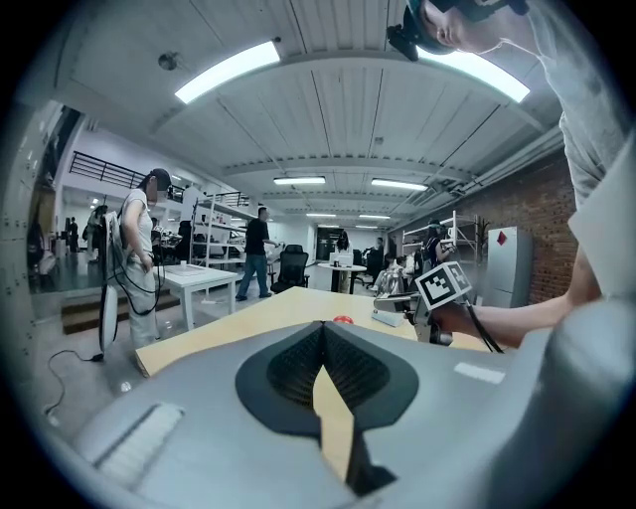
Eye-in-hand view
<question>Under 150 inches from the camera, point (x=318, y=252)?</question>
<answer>no</answer>
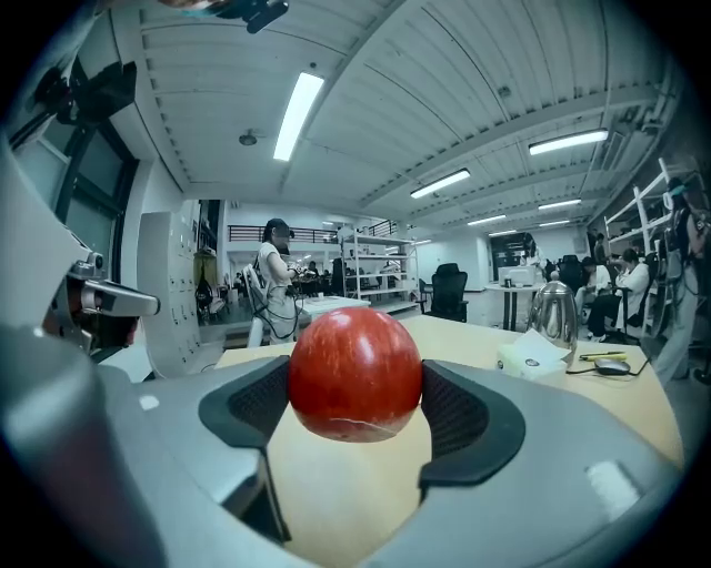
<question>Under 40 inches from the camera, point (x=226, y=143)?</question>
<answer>no</answer>
